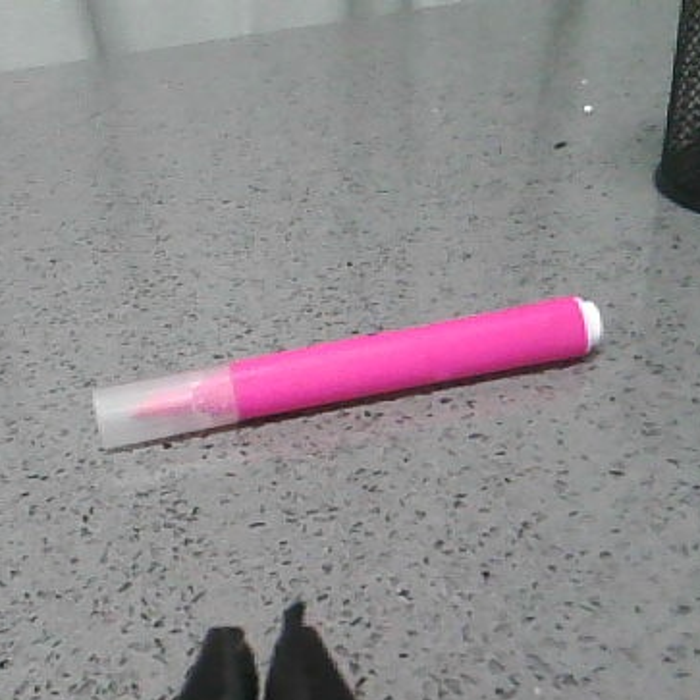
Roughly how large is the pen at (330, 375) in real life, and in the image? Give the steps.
Actual size ≈ 13.0 cm
Edges: (95, 421), (602, 322)
Size in pixels = √((602 - 95)² + (421 - 322)²) = 517 px
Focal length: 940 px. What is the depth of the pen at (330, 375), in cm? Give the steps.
Depth = focal length × actual size / size in pixels = 940 × 13.0 / 517 = 23.6 cm
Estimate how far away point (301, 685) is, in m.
0.091
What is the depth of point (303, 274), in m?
0.304
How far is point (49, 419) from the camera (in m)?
0.250
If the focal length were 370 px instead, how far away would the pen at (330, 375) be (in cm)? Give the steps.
Depth = focal length × actual size / size in pixels = 370 × 13.0 / 517 = 9.3 cm
